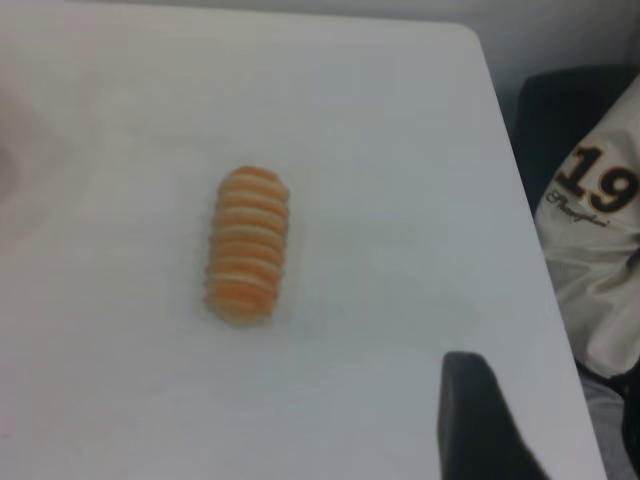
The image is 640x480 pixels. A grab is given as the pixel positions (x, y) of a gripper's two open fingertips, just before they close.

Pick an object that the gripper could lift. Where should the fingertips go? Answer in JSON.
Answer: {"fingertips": [[199, 243], [296, 252]]}

